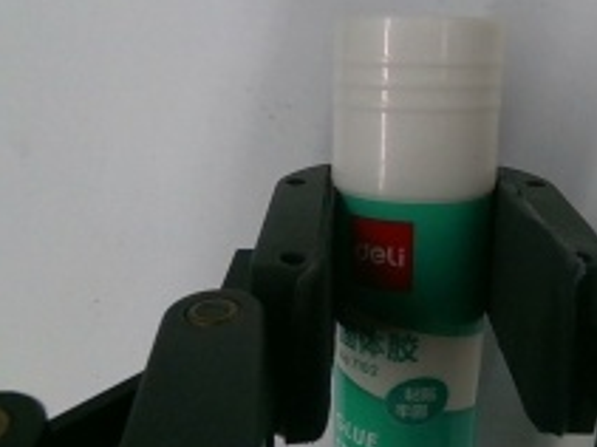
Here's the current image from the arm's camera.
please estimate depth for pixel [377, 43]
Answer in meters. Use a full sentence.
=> From the lens, pixel [377, 43] is about 0.081 m away.
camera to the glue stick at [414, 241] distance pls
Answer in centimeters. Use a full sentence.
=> The glue stick at [414, 241] is at a depth of 8.2 cm.
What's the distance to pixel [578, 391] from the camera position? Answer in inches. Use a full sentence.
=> Measured from the camera, pixel [578, 391] is 2.8 in away.
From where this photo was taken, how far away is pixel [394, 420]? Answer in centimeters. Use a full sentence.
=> In this image, the depth of pixel [394, 420] is roughly 8.6 cm.
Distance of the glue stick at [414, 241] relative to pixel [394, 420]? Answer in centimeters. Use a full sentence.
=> The actual distance between pixel [394, 420] and the glue stick at [414, 241] is close to 2.5 cm.
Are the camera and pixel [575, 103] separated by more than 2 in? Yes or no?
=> Yes.
